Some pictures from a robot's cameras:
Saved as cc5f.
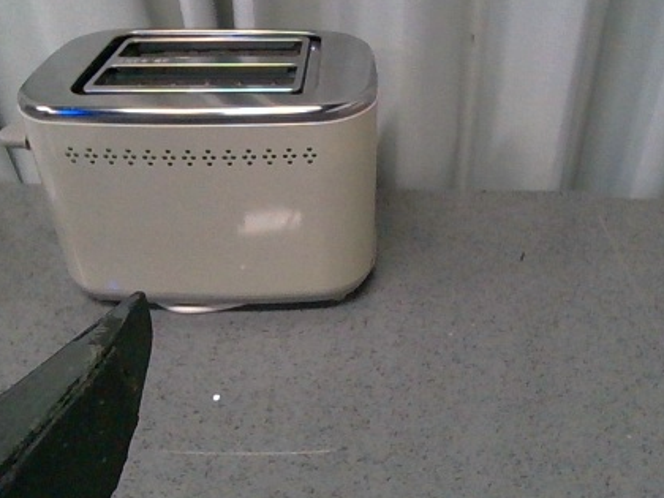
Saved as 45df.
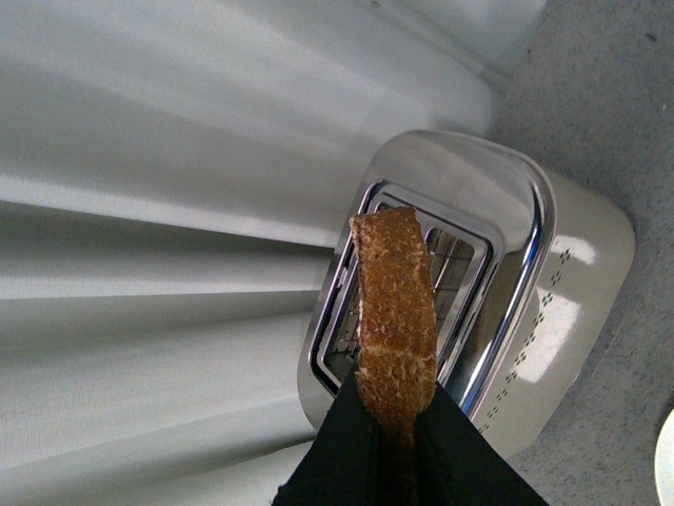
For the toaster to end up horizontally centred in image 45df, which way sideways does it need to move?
Left

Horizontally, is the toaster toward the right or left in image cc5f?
Left

